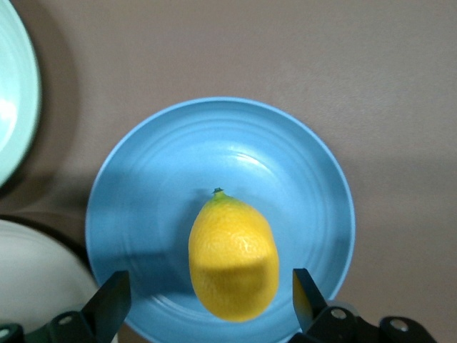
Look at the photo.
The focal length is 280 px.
Operator: how to center the jaws on the lemon? left or right, up or down, how much
Roughly is fine.
Robot: right by 13 millimeters, then up by 6 millimeters
Operator: how to center the jaws on the blue plate at x=243, y=146? left or right, up or down, how much
(a) left by 22 millimeters, then up by 73 millimeters
(b) left by 22 millimeters, then down by 73 millimeters
(c) right by 22 millimeters, then up by 73 millimeters
(d) right by 22 millimeters, then down by 73 millimeters
Robot: (c)
Operator: How far forward, along the gripper's axis, is the blue plate at x=243, y=146 from the tips of the jaws?
(a) 13 millimeters
(b) 62 millimeters
(c) 6 millimeters
(d) 28 millimeters
Robot: (b)
Operator: How far is the lemon from where the picture was taken?
(a) 80 millimeters
(b) 168 millimeters
Robot: (b)
